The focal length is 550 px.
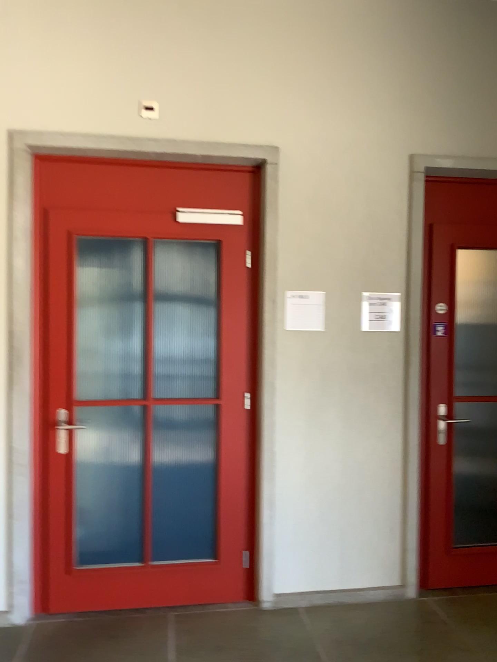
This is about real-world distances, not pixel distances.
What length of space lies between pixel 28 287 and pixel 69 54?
3.93 ft

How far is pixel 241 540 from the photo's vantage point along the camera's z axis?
3.05m

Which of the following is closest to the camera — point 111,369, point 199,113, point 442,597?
point 199,113

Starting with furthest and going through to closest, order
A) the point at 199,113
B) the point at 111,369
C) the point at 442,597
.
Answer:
the point at 111,369 → the point at 442,597 → the point at 199,113

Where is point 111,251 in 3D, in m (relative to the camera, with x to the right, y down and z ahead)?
(-0.93, -0.50, 3.79)

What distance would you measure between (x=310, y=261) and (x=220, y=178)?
2.19 ft

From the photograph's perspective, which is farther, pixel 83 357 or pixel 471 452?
pixel 83 357

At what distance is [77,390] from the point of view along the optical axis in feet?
12.4

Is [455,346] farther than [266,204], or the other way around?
[455,346]

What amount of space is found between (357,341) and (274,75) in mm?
1503

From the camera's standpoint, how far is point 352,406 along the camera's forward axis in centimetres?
306

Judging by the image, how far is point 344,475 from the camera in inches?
120

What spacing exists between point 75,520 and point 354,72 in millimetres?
3257

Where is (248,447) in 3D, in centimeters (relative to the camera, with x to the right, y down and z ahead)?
(1, 68, 305)

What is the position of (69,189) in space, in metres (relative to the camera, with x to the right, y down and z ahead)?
(-0.93, -0.71, 2.90)

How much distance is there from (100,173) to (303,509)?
82.9 inches

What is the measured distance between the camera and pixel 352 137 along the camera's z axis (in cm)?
303

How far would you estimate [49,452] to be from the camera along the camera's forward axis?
2.89 m

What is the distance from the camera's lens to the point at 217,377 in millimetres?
3043

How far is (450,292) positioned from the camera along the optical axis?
3180 millimetres

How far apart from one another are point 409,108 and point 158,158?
1.41m

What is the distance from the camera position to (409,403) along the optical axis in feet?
10.1
